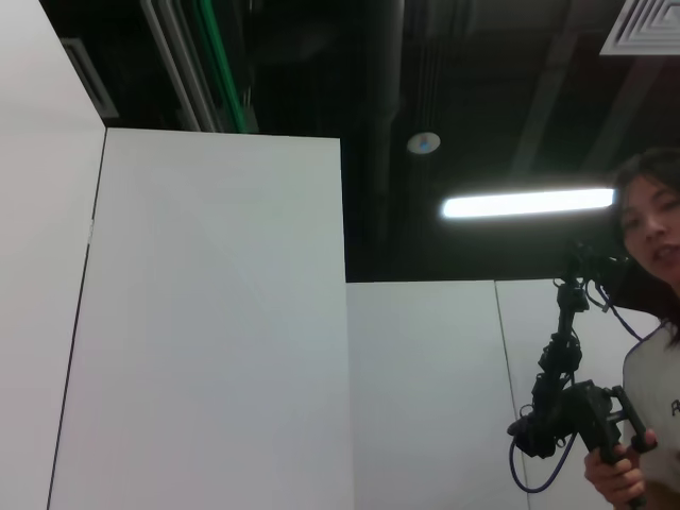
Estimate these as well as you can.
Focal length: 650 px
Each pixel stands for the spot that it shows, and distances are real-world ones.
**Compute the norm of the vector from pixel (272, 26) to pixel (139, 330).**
It comes to 1.659 m.

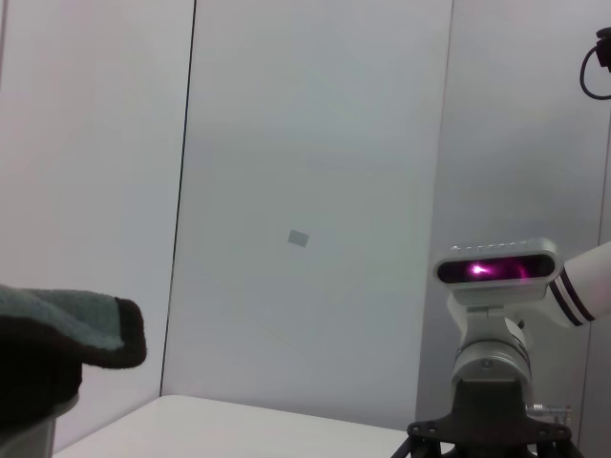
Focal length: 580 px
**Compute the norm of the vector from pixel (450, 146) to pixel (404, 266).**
It comes to 0.519 m.

